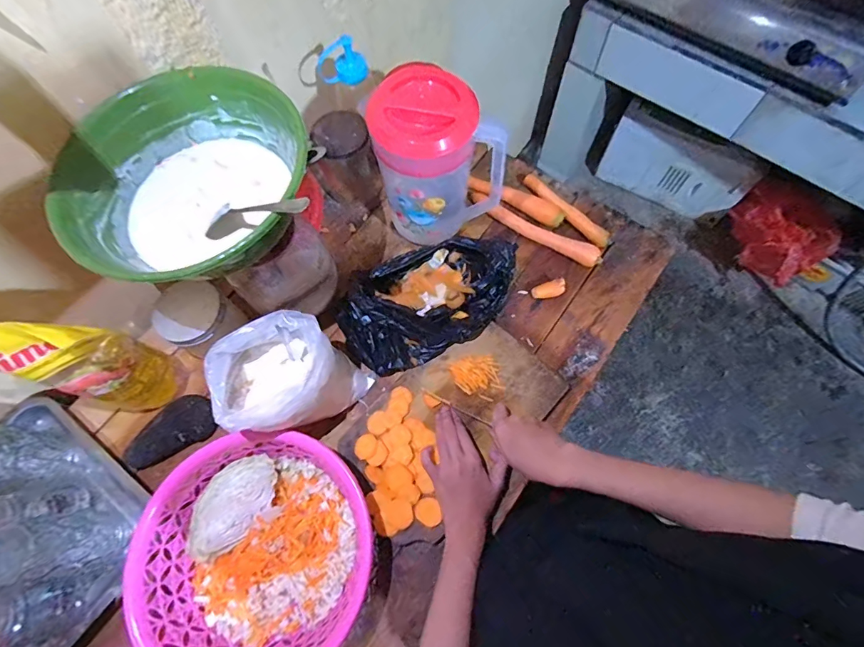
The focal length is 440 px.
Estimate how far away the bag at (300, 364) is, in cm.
53.2
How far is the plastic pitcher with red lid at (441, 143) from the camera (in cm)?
59.1
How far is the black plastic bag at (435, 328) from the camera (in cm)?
61.8
